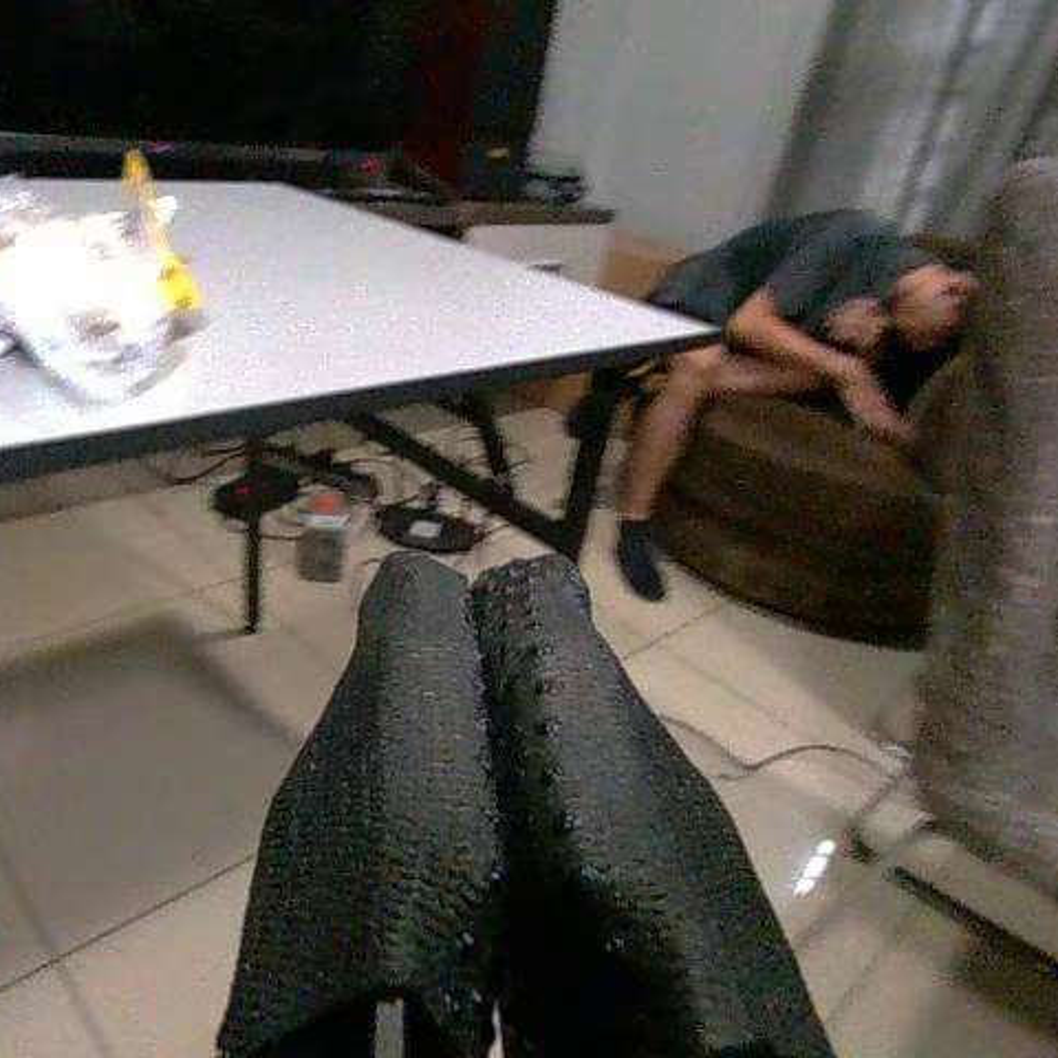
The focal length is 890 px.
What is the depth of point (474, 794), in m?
0.061
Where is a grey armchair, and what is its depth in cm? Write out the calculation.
Location: (1021, 552)
Opposite edges: (1008, 173), (1008, 869)
Apparent span = 869 - 173 = 696 px
Real span: about 58.4 cm
Distance from the camera = focal length * real span / apparent span = 890 * 58.4 / 696 = 74.7 cm
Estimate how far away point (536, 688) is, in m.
0.070
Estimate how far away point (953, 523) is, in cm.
78.3
